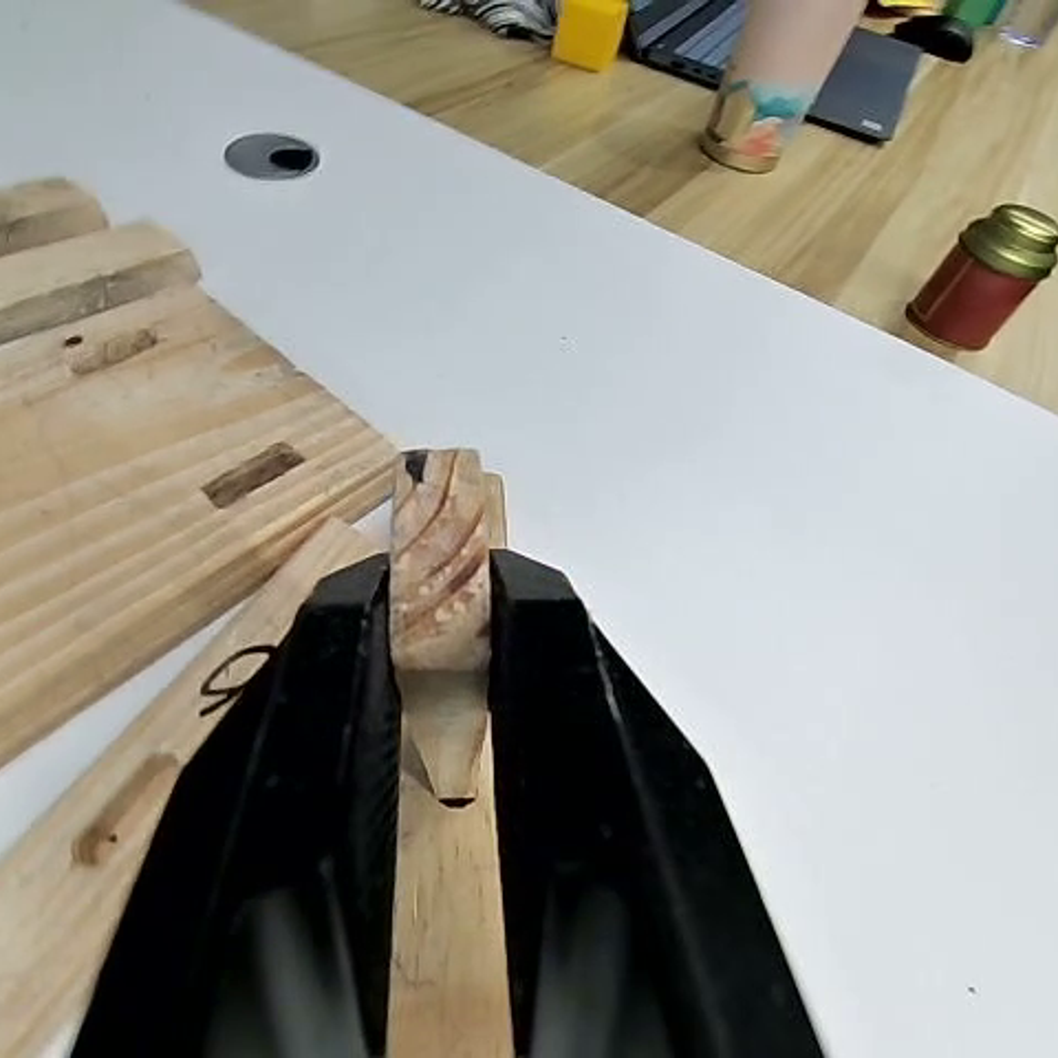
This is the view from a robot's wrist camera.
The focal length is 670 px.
Let's figure out how wide the red can is. Report lengths in centimeters. Just the number. Answer: 5.1
I'd like the distance from the camera to the red can. Report lengths in centimeters. Just the number. Answer: 39.0
In this picture, how far from the camera is the cup, in centimeters? Just the number. Answer: 48.4
